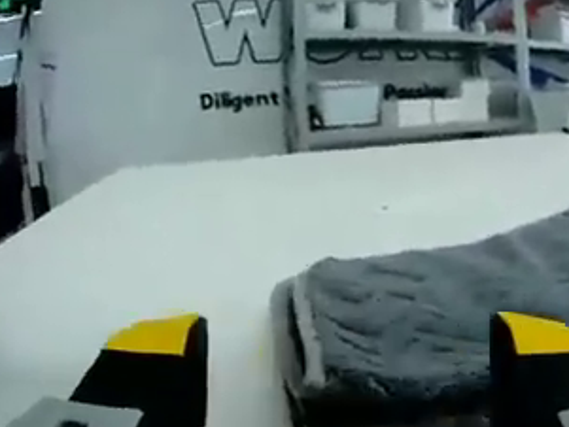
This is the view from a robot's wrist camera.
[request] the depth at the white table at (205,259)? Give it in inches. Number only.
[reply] 14.5
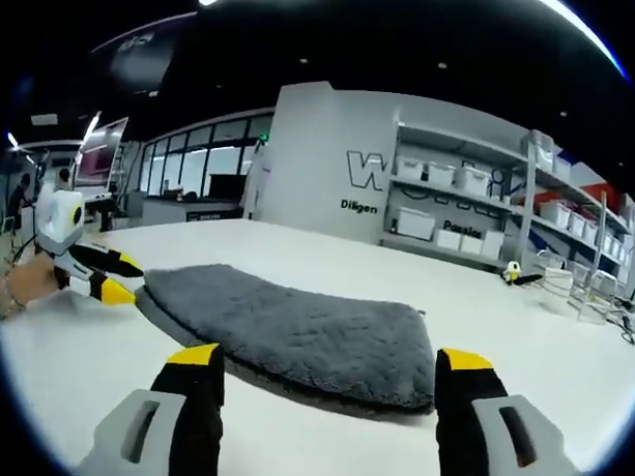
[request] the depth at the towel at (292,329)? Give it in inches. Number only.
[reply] 8.1
